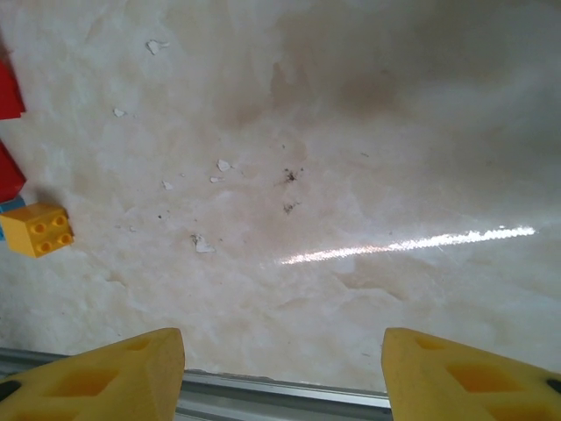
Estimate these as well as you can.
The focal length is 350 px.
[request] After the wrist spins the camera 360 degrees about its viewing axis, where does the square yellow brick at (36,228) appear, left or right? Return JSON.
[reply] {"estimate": "left"}
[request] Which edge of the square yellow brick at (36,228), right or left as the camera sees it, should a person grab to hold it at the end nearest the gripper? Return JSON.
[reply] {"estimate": "right"}
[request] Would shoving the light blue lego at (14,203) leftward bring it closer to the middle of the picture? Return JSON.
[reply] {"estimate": "no"}
